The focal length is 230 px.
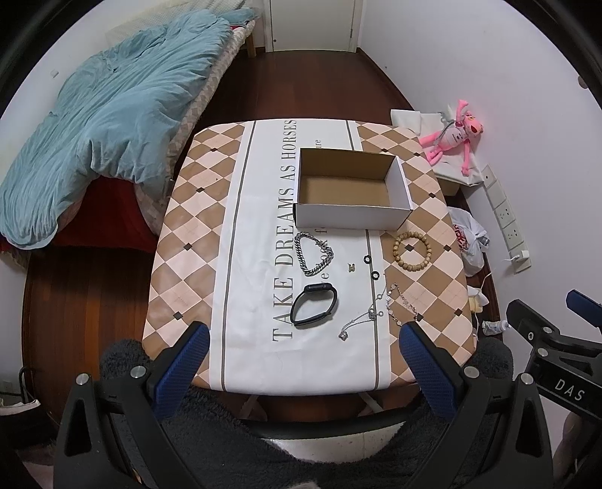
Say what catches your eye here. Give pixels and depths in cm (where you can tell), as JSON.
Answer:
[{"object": "crystal bracelet", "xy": [401, 302]}, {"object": "black watch band", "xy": [314, 307]}, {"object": "small earring", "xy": [351, 268], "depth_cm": 35.9}, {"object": "open cardboard box", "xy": [353, 217], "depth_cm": 34.7}, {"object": "teal blanket", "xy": [101, 123]}, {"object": "silver chain bracelet", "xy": [314, 254]}]

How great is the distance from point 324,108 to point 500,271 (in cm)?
128.7

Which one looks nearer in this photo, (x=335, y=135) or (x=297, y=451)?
(x=297, y=451)

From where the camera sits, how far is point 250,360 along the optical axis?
30.4 centimetres

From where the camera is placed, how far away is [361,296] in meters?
0.343

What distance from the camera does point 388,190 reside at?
0.409m

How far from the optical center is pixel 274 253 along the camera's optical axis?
1.205 feet

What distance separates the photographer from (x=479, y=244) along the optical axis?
0.697 metres

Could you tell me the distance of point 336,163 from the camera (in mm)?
393

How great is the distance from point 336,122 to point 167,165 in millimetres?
437

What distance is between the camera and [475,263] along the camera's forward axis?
714 mm

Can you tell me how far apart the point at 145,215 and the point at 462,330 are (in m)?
0.738

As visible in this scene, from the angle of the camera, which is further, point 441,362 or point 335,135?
point 335,135

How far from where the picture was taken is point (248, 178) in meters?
0.425

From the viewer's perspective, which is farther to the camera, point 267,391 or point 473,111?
point 473,111

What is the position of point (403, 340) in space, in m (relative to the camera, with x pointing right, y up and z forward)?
(0.051, -0.043, 0.104)

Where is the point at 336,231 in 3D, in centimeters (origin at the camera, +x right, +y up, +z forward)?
(5.6, 4.0, 38.3)

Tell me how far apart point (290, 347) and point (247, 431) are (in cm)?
15.7
